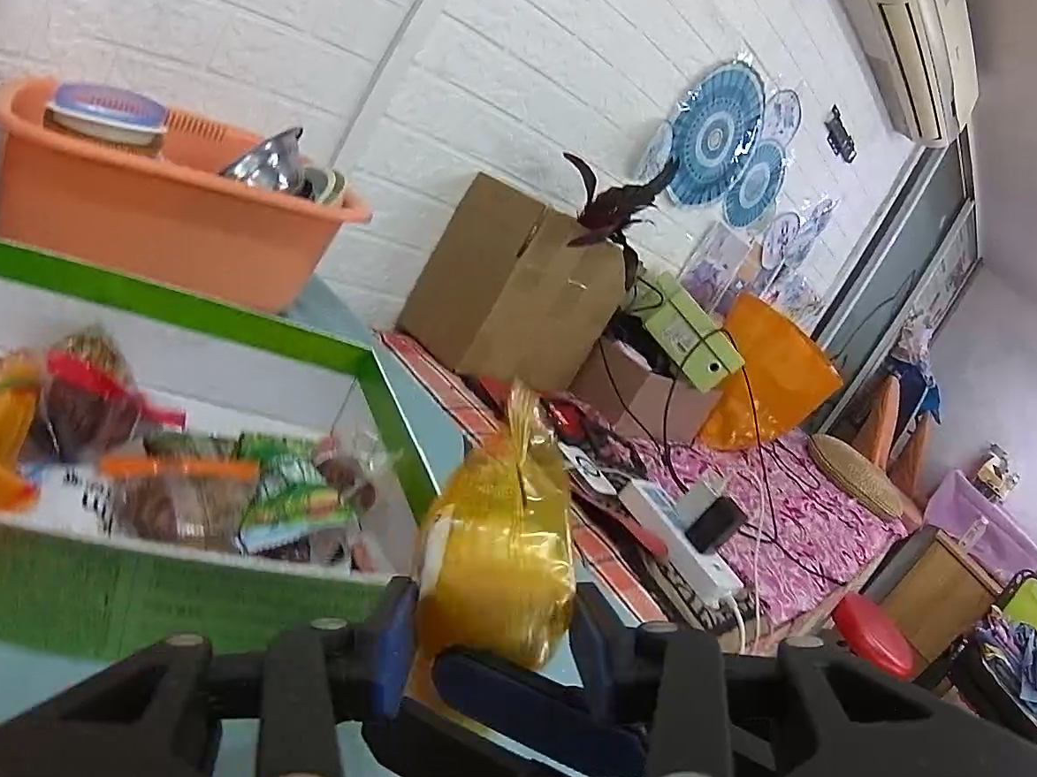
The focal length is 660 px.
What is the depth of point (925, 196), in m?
1.875
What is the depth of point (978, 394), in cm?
278.6
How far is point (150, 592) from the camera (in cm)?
19.4
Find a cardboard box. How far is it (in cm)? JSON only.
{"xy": [513, 278], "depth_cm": 79.9}
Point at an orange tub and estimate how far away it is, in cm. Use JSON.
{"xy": [149, 209], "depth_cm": 37.8}
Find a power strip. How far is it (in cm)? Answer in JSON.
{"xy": [680, 535], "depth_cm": 73.2}
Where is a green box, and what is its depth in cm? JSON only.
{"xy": [123, 597], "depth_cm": 19.1}
